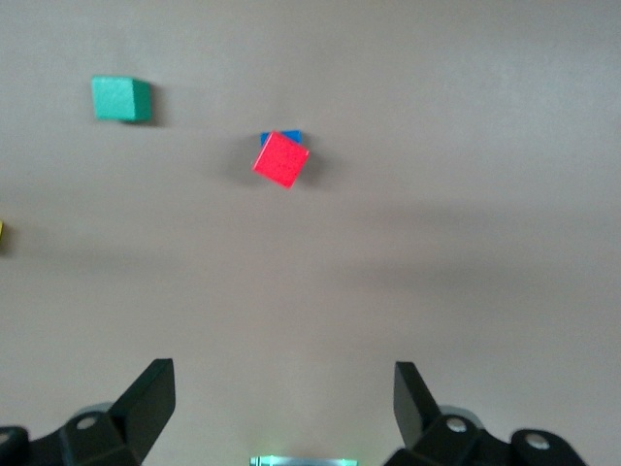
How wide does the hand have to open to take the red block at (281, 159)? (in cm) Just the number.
4.9
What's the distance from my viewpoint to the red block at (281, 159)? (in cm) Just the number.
43.0
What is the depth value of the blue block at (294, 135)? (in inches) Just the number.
18.3
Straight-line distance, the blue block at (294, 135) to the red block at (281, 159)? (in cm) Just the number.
5.3
